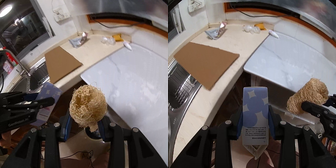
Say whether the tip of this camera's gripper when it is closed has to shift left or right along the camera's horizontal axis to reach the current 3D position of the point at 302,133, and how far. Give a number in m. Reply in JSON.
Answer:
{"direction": "right", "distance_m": 0.044}

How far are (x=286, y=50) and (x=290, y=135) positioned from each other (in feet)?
1.144

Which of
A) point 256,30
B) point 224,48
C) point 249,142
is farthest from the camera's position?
point 256,30

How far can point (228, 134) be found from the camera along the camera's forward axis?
0.196 feet

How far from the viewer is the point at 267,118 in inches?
3.58

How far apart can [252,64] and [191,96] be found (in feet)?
0.746

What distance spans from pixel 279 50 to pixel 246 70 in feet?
0.586

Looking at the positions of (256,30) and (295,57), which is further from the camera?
(256,30)

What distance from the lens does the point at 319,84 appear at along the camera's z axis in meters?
0.096

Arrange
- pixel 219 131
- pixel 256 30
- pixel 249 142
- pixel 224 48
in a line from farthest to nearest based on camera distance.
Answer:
1. pixel 256 30
2. pixel 224 48
3. pixel 249 142
4. pixel 219 131

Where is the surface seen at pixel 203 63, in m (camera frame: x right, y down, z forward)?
(-0.184, -0.079, 0.257)

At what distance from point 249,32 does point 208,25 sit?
42.3cm

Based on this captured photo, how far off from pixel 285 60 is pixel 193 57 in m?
0.398

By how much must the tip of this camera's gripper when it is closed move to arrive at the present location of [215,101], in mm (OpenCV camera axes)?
(-102, 4, 67)

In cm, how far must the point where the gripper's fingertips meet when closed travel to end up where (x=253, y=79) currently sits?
19.6

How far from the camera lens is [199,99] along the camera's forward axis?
0.637ft

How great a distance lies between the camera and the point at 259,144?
0.082m

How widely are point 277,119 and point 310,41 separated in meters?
0.510

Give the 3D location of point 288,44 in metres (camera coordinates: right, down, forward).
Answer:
(0.182, -0.202, 0.340)

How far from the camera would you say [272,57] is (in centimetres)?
28.1

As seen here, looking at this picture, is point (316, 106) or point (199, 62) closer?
point (316, 106)

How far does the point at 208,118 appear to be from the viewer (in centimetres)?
17.9

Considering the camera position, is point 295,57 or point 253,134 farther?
point 295,57

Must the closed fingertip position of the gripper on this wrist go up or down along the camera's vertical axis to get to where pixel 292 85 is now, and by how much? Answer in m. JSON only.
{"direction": "up", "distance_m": 0.037}

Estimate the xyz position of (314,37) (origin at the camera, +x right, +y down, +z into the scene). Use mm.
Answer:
(358, -280, 300)

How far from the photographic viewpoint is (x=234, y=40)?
34.1cm

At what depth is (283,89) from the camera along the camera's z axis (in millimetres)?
229
